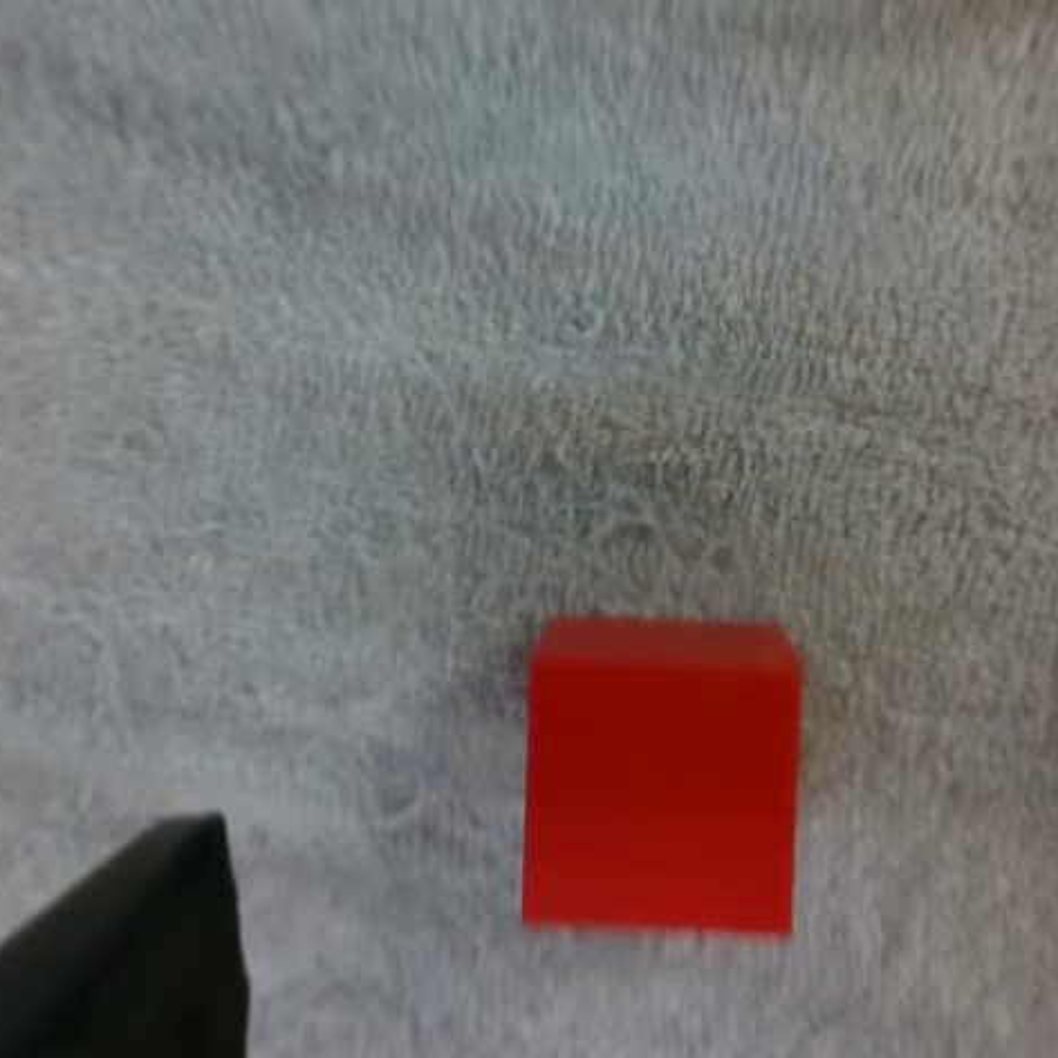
From this photo, how wide is the red cube in mm? No need to be exact. 39
depth from camera for the red cube
In mm, please. No need to be exact. 196
